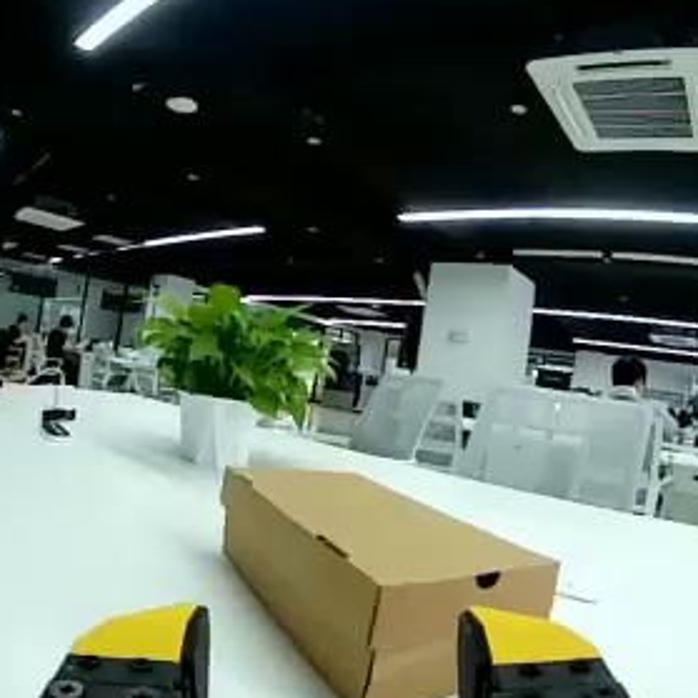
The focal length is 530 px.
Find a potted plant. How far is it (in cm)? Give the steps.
Location: (241, 364)
Edge pixels: (179, 390), (320, 338)
Span in the image = √((320 - 179)² + (390 - 338)²) = 150 px
True span ≈ 28.2 cm
Depth = focal length × true span / span in the image = 530 × 28.2 / 150 = 99.6 cm
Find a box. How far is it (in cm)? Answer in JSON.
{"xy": [369, 576], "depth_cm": 27.4}
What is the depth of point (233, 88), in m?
3.06
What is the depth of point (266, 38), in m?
2.49
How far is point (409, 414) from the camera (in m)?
2.16
